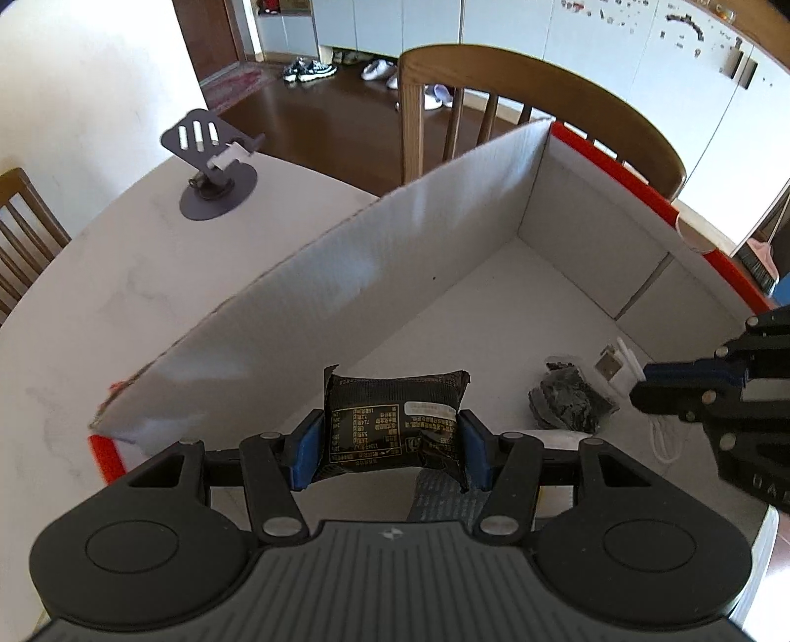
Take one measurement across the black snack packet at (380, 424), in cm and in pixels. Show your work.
True size ≈ 4.3 cm
Edge pixels: (324, 420), (457, 430)
Apparent size = √((457 − 324)² + (430 − 420)²) = 133 px
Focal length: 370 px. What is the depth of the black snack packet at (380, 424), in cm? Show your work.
Depth = focal length × true size ÷ apparent size = 370 × 4.3 ÷ 133 = 12.0 cm
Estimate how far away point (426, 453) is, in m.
0.117
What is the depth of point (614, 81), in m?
1.059
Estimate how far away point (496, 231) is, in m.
0.235
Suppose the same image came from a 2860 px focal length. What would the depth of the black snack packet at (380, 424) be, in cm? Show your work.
Depth = focal length × true size ÷ apparent size = 2860 × 4.3 ÷ 133 = 92.5 cm
